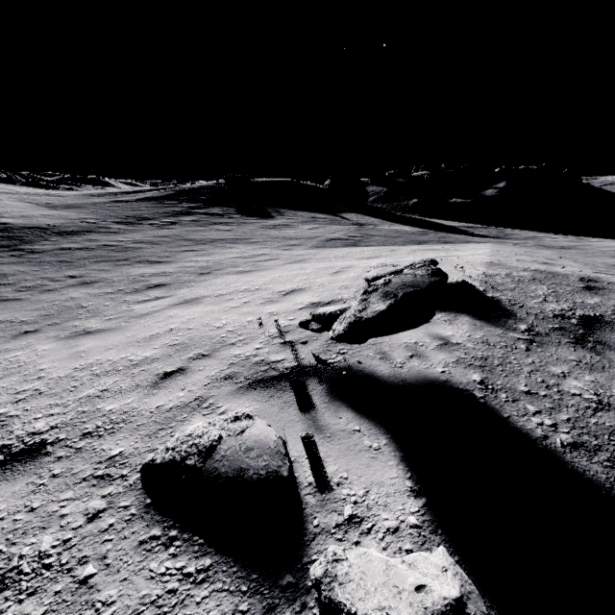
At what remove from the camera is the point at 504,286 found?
4516mm

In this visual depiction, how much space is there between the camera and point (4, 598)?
4.97ft

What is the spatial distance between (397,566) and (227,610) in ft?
2.56

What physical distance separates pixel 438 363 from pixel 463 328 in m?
0.81

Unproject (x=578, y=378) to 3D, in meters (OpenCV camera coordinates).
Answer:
(2.34, 0.61, 2.65)

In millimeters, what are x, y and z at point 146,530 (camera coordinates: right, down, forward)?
(-911, 1265, 1741)

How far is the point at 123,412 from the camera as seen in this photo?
2842mm

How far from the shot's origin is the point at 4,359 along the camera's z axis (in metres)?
4.55

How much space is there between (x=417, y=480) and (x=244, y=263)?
28.6 feet

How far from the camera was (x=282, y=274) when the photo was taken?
24.0ft

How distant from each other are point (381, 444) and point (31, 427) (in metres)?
3.15

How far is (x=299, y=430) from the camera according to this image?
2295mm

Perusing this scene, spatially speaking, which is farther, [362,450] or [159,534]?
[362,450]

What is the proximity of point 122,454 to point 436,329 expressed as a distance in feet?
10.5

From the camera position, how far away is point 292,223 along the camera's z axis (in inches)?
746

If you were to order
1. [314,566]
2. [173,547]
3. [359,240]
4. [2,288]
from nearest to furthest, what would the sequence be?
[314,566] → [173,547] → [2,288] → [359,240]

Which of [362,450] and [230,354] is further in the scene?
[230,354]

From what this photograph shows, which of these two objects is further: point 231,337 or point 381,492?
point 231,337

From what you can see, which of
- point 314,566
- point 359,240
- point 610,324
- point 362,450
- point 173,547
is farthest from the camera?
point 359,240

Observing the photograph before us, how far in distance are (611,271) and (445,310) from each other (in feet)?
19.6

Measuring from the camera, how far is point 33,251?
11.5 m

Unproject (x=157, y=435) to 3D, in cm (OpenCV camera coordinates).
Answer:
(-121, 103, 248)

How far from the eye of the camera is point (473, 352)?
9.77ft
